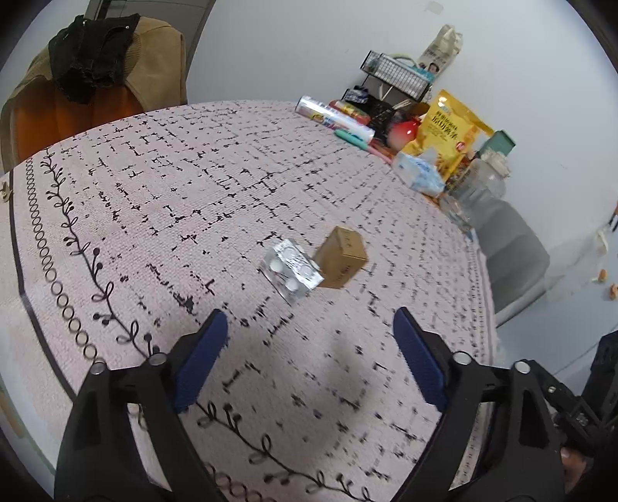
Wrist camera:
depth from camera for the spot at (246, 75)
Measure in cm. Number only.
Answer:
105.2
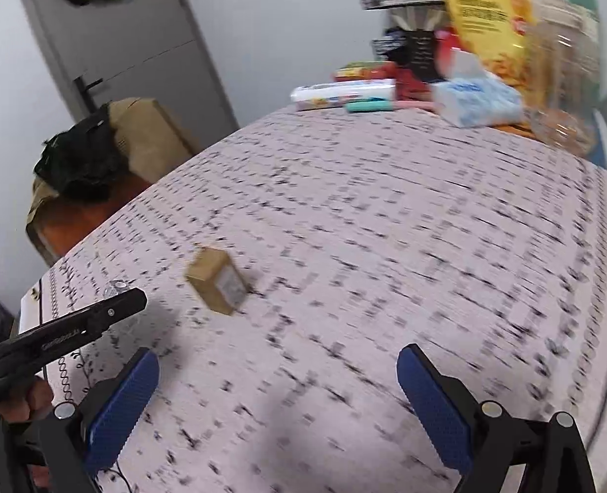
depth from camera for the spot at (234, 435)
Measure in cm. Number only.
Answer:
15.8
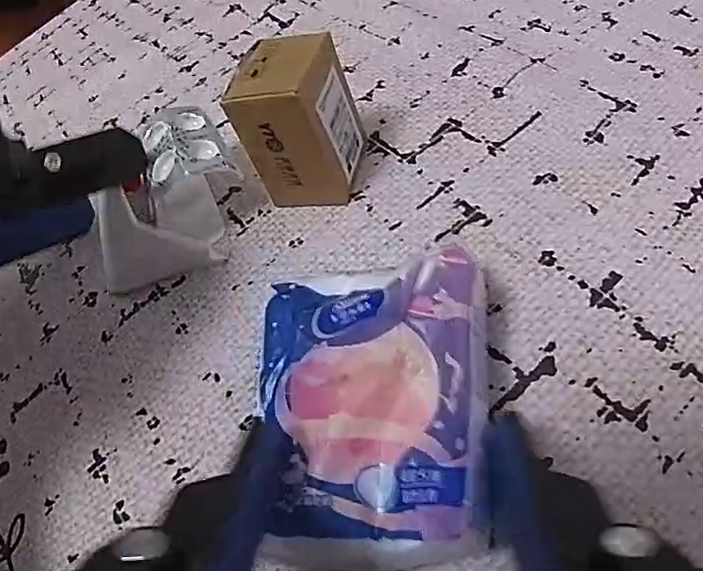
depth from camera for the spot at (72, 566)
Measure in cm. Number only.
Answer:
14.3
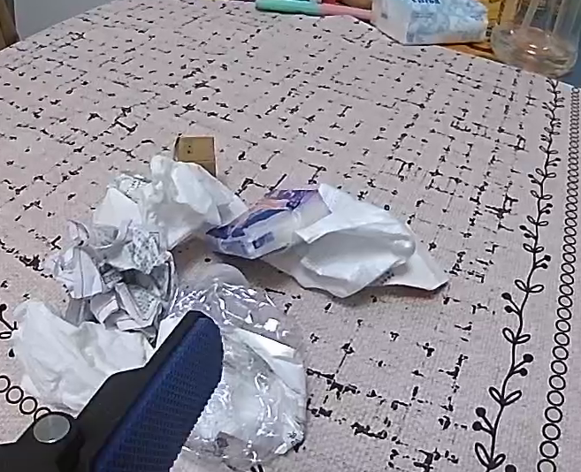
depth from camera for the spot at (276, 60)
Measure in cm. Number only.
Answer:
56.9
